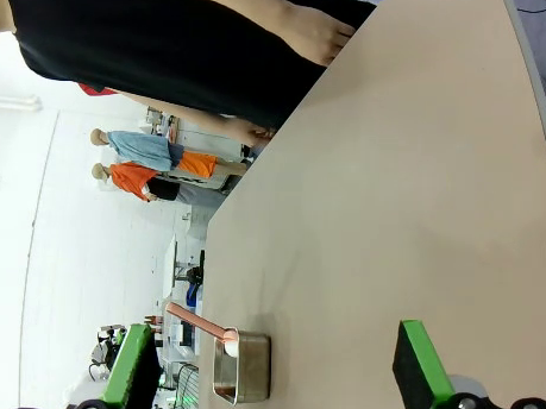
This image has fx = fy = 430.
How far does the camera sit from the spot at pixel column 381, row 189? 0.421 m
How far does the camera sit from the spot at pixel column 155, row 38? 0.611 m
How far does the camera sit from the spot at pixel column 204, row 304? 1.245 m
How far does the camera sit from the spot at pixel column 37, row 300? 4.323 m
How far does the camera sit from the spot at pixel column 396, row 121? 0.408 m
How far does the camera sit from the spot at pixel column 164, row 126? 4.898 m
